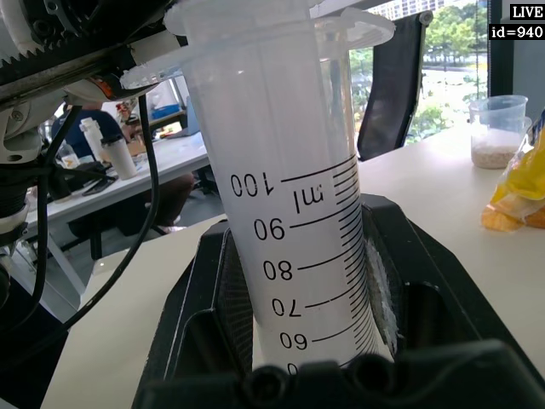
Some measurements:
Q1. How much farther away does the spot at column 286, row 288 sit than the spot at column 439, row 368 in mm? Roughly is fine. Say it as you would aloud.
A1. Twenty-one millimetres.

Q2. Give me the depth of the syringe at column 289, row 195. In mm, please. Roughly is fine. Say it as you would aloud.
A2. Sixty-seven millimetres.

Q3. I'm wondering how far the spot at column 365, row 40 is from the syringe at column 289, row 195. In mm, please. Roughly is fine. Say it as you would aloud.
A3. Thirty-nine millimetres.

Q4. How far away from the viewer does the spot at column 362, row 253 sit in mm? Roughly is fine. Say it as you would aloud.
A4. Seventy-eight millimetres.

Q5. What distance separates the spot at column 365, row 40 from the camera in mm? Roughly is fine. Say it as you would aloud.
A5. Seventy-three millimetres.

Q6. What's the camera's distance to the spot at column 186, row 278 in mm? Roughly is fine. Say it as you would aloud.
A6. Sixty-eight millimetres.

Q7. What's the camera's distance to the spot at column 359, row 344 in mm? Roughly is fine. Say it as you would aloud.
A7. Eighty-two millimetres.

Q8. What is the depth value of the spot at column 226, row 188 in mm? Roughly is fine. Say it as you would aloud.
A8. Seventy-two millimetres.

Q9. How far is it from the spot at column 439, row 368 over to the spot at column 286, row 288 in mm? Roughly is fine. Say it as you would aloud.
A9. Thirty-three millimetres.

